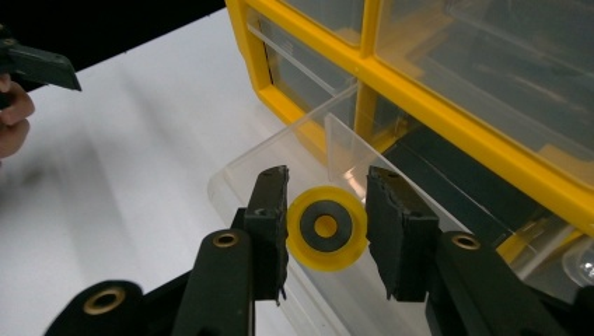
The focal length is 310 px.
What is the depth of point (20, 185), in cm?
29.5
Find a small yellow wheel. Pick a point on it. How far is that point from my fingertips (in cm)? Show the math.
Where the fingertips would meet: at (320, 185), depth: about 11.2 cm
Small yellow wheel: at (327, 216), depth: about 9.0 cm
Ahead = object depth - fingertip depth = 9.0 - 11.2 = -2.2 cm
Right of the fingertips: about 0.0 cm
Down from the fingertips: about 0.8 cm
Straight-line distance = sqrt(ahead^2 + right^2 + down^2) = sqrt((-2.2)^2 + 0.0^2 + 0.8^2) = 2.3 cm
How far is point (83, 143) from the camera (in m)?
0.318
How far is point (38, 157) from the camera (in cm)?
31.3
